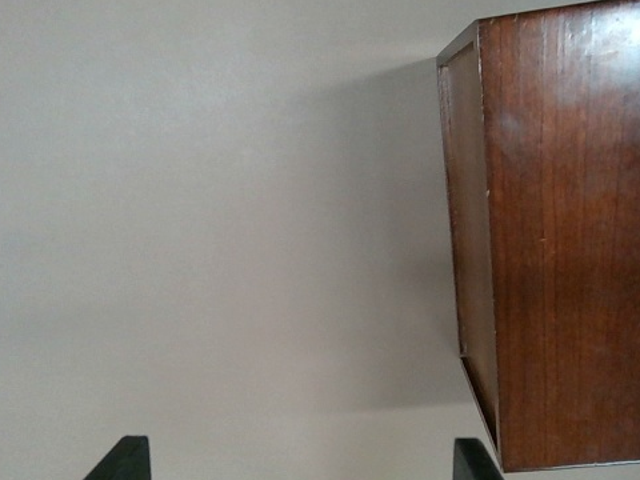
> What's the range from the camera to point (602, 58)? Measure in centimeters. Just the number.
33.6
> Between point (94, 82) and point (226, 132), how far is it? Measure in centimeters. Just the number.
15.5
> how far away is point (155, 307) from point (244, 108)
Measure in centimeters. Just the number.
26.3
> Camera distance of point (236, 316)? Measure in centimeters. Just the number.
62.8
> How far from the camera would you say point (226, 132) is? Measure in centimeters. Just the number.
58.2
